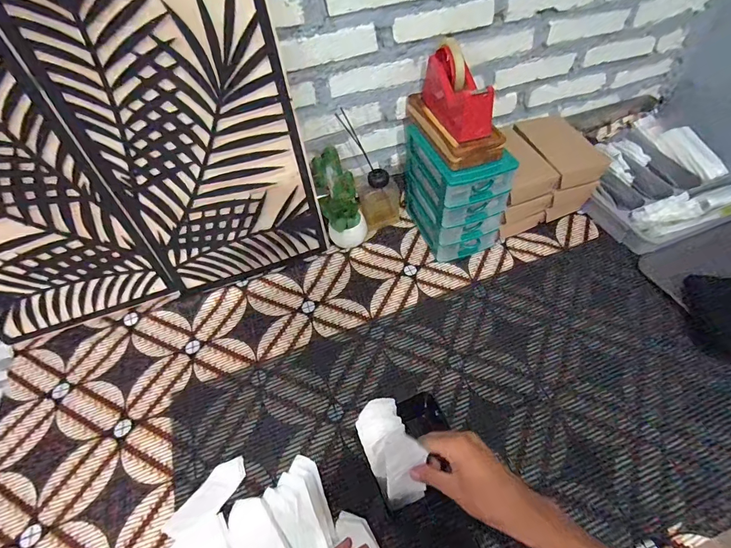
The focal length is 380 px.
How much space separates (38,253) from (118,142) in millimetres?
238

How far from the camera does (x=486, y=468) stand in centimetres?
39.5

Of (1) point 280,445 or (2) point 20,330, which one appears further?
(2) point 20,330

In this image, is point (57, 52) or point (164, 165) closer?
point (57, 52)

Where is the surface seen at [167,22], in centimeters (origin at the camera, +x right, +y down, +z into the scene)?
(-25.0, -32.1, 49.3)

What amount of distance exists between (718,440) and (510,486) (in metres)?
0.374

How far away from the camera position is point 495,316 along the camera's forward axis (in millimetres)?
682

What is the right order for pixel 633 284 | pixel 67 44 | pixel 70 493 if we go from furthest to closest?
pixel 633 284
pixel 70 493
pixel 67 44

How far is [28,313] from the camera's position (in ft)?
2.285

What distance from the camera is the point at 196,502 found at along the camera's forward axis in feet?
1.719

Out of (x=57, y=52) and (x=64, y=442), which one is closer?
(x=57, y=52)

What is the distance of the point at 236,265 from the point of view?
768 millimetres

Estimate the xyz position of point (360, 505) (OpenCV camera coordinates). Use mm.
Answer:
(-5, 310, 520)

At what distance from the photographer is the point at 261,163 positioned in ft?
2.158

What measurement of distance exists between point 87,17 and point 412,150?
499 millimetres

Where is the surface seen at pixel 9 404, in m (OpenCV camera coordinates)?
(-0.581, 0.214, 0.661)

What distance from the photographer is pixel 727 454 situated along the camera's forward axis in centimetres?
51.0

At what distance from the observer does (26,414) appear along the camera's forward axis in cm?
64.0

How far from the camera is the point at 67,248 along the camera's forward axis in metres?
0.642

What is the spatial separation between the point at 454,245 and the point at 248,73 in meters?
0.454

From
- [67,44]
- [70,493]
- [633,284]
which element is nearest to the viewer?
[67,44]

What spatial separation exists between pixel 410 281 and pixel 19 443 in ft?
2.216

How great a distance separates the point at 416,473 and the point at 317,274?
433 mm
